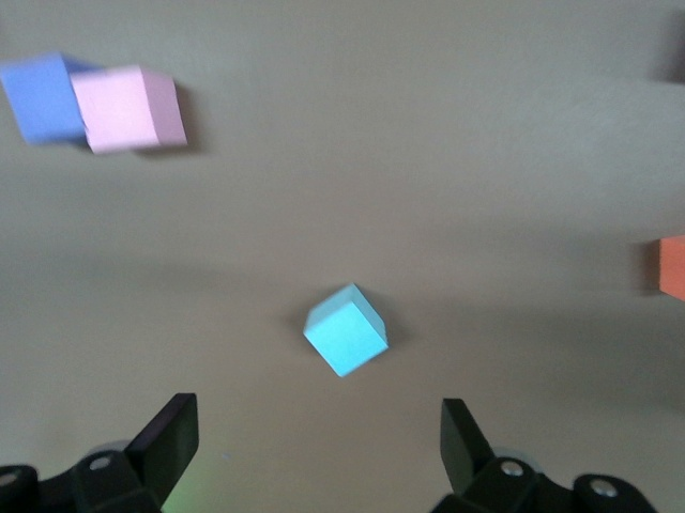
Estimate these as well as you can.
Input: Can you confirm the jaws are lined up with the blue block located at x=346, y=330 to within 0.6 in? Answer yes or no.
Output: No.
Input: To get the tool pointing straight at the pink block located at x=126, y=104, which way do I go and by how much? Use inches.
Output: 7.0 in to the left / 7.1 in up.
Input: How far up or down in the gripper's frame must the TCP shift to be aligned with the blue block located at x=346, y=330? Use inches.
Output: 0.9 in down.
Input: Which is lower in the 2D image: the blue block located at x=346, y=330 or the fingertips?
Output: The fingertips.
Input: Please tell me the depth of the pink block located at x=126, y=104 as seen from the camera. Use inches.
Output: About 13.8 in.
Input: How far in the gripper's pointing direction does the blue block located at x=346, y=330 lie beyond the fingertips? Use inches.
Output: About 9.0 in.
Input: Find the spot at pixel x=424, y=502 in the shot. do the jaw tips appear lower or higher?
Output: Higher.
